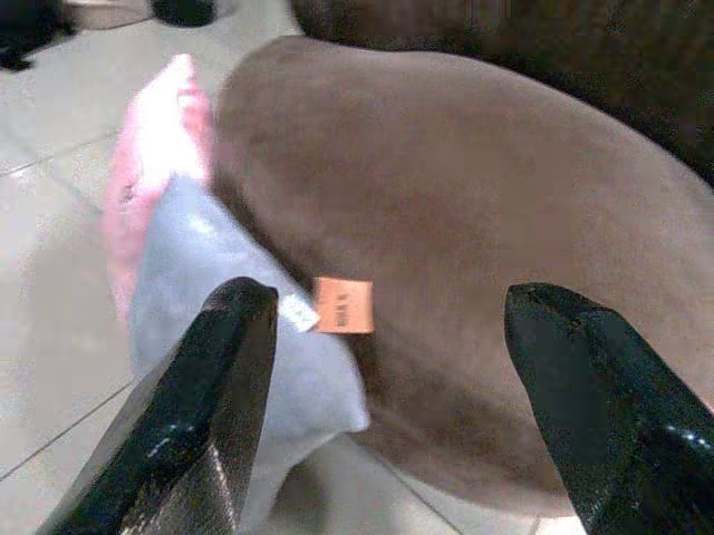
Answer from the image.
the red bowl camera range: No red bowl in view.
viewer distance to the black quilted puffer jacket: Can't see any black quilted puffer jacket.
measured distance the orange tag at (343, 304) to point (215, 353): 10.9 inches.
